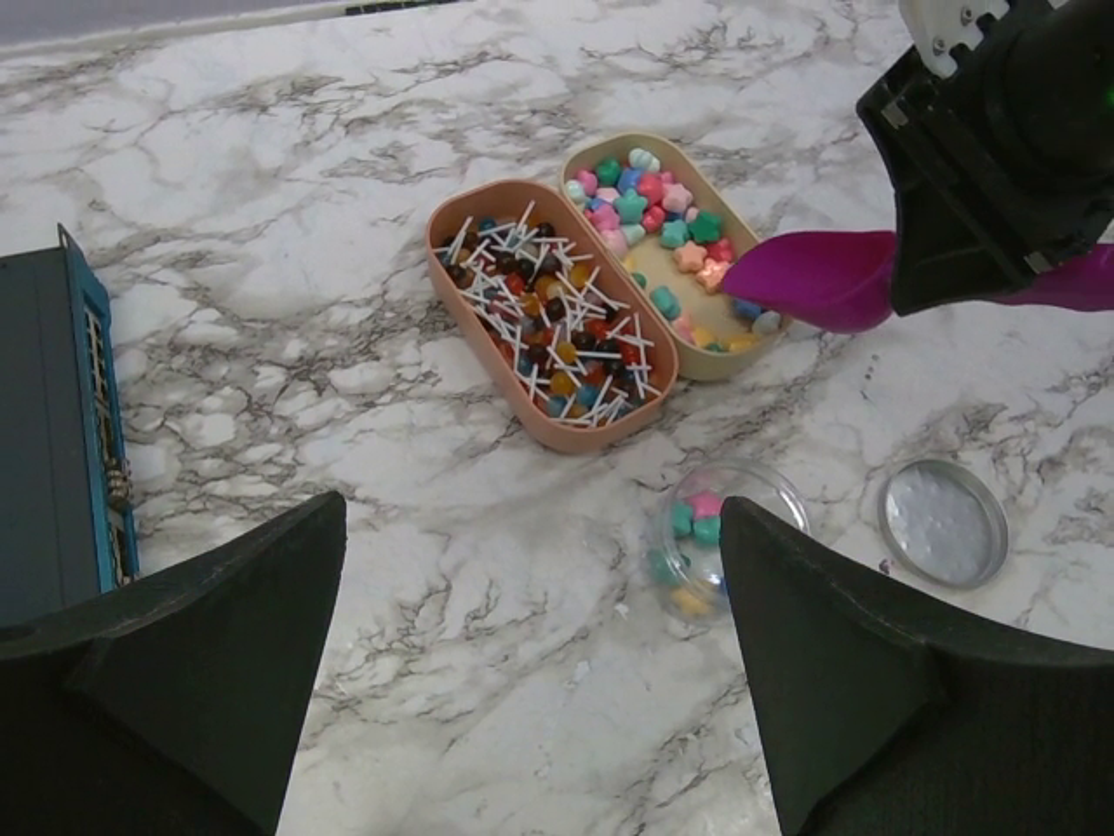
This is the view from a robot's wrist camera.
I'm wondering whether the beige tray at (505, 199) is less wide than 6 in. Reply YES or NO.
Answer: YES.
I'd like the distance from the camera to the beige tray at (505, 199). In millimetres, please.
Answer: 471 mm.
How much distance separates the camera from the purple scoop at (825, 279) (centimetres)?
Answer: 38.0 cm.
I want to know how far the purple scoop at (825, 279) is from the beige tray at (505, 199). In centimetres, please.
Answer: 22.1 cm.
